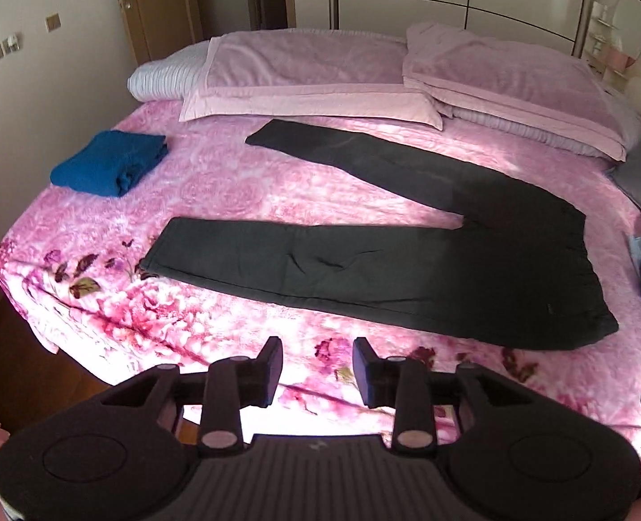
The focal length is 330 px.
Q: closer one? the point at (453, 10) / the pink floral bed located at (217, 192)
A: The pink floral bed located at (217, 192).
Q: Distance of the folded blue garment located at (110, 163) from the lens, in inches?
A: About 25.2 inches.
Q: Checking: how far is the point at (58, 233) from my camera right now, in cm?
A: About 58.3 centimetres.
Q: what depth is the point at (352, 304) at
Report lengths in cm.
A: About 47.8 centimetres.
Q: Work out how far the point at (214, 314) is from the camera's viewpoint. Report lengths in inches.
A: About 18.7 inches.
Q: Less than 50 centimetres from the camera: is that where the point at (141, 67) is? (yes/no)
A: No.
